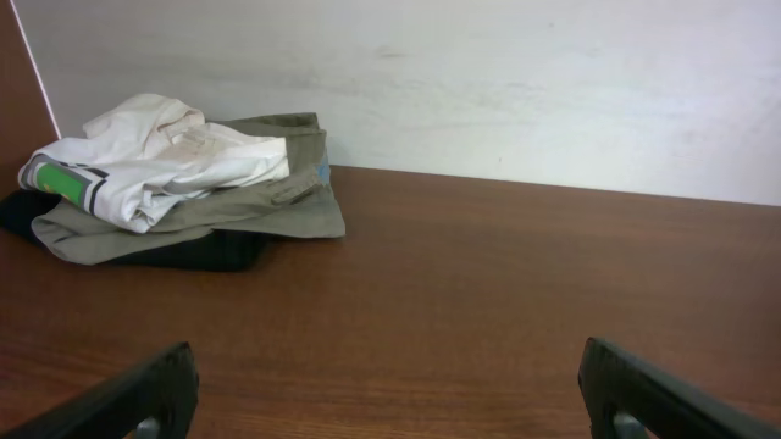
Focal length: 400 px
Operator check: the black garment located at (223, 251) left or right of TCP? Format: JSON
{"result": "left"}
